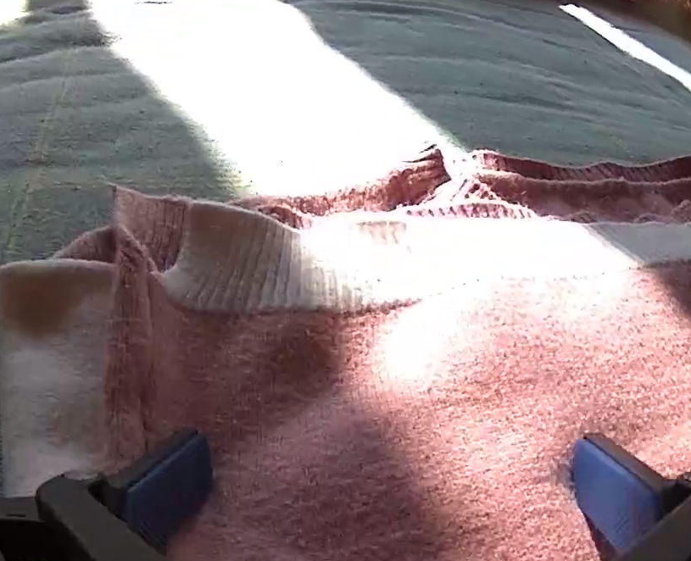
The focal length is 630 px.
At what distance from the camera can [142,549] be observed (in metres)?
0.08

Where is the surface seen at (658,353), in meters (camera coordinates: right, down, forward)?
(0.101, 0.024, 0.185)

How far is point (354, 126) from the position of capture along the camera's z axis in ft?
1.02

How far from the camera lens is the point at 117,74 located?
326mm

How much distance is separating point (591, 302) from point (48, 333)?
0.557 feet

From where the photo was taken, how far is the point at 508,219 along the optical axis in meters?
0.24

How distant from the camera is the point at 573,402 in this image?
168 mm

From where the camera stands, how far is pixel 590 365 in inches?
7.05

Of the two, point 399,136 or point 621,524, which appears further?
point 399,136

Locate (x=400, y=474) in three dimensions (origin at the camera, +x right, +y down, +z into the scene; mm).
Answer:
(13, 47, 148)

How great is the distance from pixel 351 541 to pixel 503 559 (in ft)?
0.12

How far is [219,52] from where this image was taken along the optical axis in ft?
1.20

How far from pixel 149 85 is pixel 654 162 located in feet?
0.97

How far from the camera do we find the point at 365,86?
353mm

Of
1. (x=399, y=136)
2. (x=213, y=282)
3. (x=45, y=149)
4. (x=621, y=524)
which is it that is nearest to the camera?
(x=621, y=524)

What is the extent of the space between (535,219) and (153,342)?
0.15 meters

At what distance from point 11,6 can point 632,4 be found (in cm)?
80.8

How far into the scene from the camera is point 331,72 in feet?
1.19

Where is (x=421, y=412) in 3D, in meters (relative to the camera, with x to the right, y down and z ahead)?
(0.020, 0.035, 0.163)

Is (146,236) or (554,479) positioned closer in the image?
(554,479)

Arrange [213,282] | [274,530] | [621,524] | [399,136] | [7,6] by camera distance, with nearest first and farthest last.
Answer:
[621,524] → [274,530] → [213,282] → [399,136] → [7,6]

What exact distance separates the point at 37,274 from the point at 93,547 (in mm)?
121
